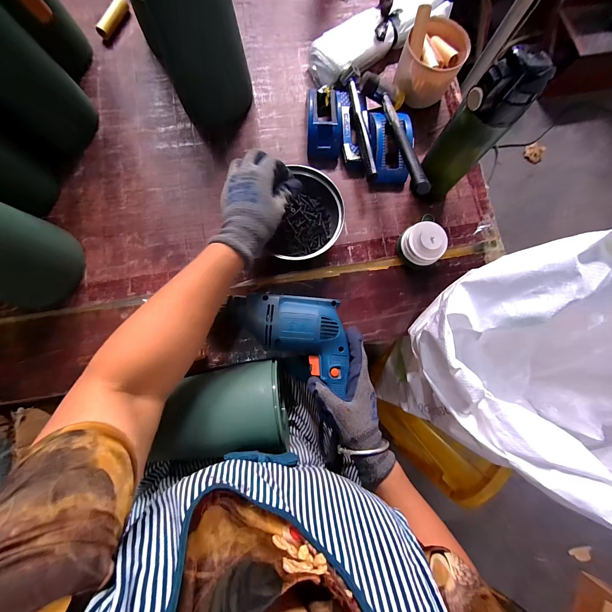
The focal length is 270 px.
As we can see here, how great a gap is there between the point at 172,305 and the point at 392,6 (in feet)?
2.20

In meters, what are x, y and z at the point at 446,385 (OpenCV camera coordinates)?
(0.174, 0.099, 0.337)

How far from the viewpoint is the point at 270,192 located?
0.33 m

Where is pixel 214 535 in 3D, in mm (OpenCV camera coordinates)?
(-64, 161, 192)

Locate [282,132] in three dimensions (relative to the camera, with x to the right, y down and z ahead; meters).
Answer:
(-0.045, -0.324, 0.510)

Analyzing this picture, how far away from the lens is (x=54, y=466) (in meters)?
0.19

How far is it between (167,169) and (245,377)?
1.290ft

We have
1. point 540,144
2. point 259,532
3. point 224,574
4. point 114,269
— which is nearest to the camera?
point 224,574

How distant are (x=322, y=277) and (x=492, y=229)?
32.6 cm

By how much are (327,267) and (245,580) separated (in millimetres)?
391

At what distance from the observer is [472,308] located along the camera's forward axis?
31.1 cm

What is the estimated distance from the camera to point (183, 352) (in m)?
0.30

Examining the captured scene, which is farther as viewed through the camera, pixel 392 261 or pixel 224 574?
pixel 392 261

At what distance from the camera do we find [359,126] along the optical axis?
48.0cm

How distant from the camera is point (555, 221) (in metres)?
1.34

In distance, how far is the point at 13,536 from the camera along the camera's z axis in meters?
0.15

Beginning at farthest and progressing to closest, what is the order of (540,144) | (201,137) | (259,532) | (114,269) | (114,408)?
(540,144)
(201,137)
(114,269)
(114,408)
(259,532)

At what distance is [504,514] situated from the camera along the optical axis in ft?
3.23

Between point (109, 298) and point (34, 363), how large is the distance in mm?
143

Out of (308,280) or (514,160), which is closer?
(308,280)

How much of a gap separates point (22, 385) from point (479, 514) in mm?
1393

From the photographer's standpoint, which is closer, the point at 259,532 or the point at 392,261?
the point at 259,532

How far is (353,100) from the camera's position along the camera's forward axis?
492 millimetres
